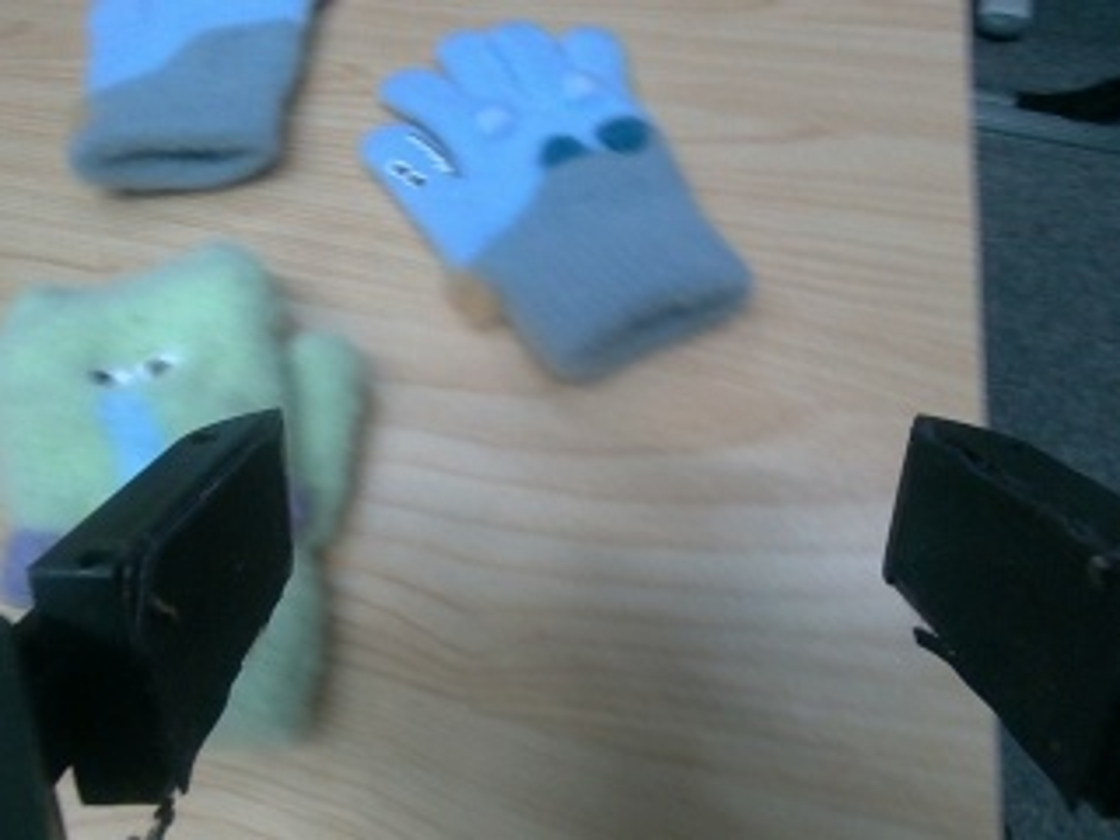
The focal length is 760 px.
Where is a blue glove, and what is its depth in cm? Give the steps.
Pixel: (561, 166)
Edge pixels: (439, 258), (659, 134)
Size in pixels = √((659 - 439)² + (258 - 134)²) = 253 px
Physical size ≈ 6.9 cm
Depth = focal length × physical size / size in pixels = 760 × 6.9 / 253 = 20.7 cm
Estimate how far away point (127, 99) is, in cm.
22.3
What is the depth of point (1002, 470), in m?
0.08
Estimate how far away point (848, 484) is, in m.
0.17
